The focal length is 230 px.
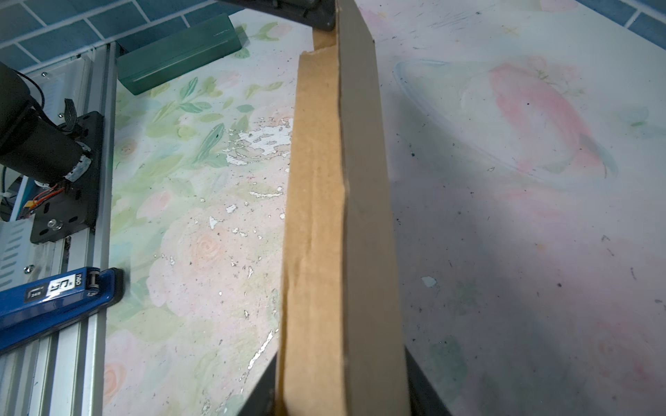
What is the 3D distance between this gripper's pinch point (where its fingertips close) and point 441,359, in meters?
0.138

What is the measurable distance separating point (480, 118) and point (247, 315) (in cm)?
33.2

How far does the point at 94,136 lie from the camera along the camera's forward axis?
34.2 cm

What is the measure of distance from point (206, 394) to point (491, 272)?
0.878 feet

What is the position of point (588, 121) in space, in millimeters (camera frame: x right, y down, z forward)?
(281, -103, 265)

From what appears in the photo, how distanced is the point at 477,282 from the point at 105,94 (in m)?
0.608

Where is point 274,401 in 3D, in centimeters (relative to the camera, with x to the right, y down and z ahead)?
(-1.8, 4.8, 6.5)

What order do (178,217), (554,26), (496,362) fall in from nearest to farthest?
(496,362) < (178,217) < (554,26)

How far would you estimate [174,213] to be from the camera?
0.919ft

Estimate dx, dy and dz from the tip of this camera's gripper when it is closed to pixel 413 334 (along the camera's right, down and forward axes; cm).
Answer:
(6.4, 4.2, 10.5)

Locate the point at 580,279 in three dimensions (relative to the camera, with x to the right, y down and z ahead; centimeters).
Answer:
(20.7, 5.0, 20.1)

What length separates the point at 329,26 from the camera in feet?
0.404

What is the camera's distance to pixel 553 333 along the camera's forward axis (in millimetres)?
188

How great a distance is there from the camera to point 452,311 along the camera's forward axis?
0.664 feet

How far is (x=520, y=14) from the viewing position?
354 millimetres

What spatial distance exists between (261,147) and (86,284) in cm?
21.6

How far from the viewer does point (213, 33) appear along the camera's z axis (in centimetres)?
39.1

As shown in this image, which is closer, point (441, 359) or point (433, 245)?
point (441, 359)

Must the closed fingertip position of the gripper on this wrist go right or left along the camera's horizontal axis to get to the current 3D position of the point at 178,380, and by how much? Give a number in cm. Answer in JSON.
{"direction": "left", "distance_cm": 14.1}

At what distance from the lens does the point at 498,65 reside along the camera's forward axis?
0.317m

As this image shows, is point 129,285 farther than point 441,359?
Yes

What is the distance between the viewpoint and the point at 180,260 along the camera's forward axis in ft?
0.834

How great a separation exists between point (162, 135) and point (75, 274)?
7.87 inches

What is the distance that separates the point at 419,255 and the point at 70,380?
34.5cm

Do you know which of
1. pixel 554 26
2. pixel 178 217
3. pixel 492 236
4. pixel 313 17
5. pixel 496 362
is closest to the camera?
pixel 313 17

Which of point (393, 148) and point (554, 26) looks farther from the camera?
point (554, 26)

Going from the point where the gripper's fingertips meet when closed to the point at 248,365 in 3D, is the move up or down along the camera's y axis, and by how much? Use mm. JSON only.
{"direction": "down", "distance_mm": 70}
